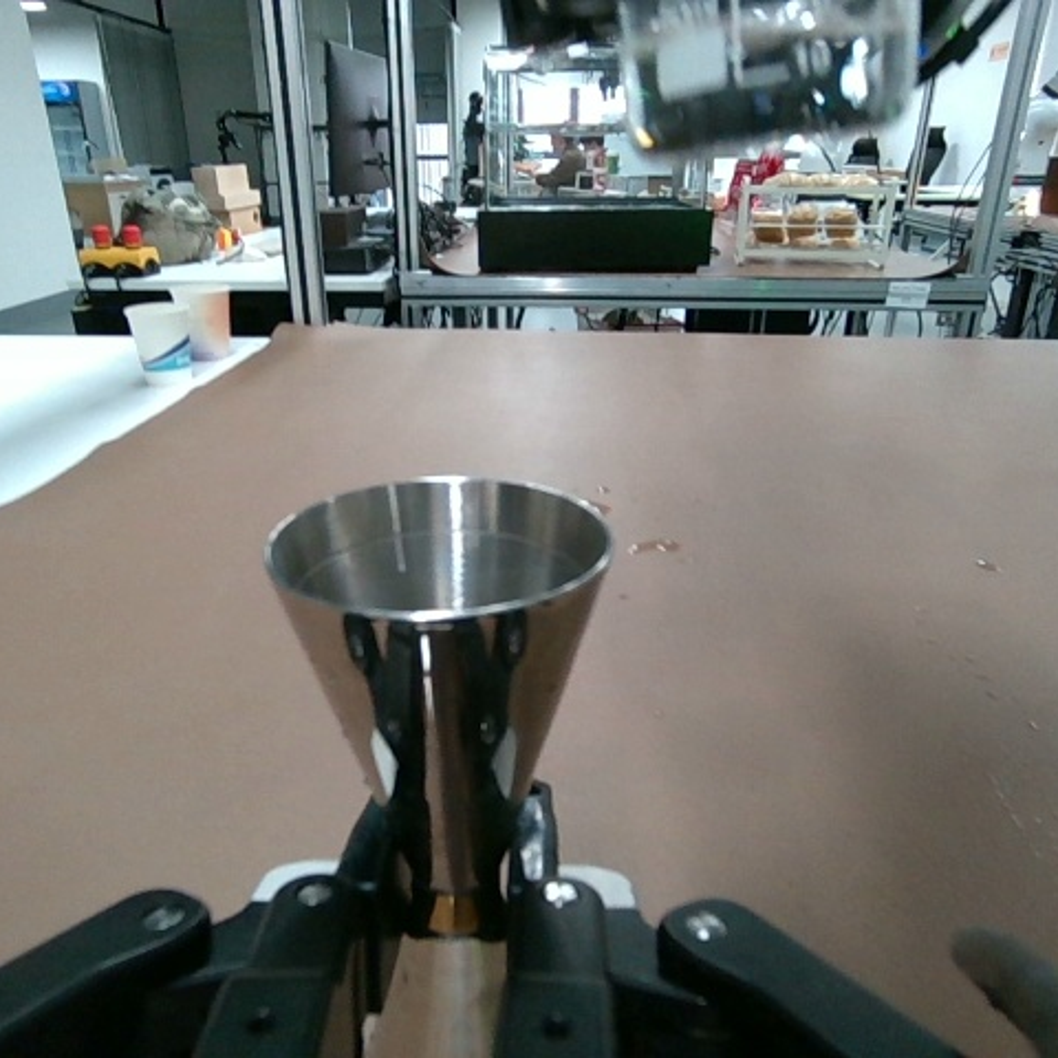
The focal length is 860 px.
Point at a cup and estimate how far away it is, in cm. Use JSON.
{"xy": [157, 320], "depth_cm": 96.1}
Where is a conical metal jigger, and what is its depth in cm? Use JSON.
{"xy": [435, 594], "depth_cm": 13.3}
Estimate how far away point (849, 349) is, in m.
1.091
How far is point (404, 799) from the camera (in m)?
0.114
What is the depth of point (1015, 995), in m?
0.259
